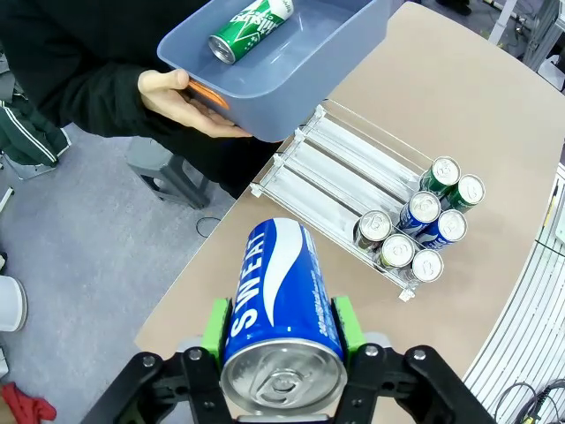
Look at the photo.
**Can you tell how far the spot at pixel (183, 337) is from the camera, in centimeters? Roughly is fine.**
About 60 cm.

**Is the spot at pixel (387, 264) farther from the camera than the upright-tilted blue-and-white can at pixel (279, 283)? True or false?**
True.

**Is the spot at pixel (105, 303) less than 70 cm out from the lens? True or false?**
False.

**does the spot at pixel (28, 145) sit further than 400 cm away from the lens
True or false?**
False.

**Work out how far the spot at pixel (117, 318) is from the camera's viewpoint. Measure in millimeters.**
About 1523 mm.

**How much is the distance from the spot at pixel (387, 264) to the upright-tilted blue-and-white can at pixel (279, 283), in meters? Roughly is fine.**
About 0.39 m.

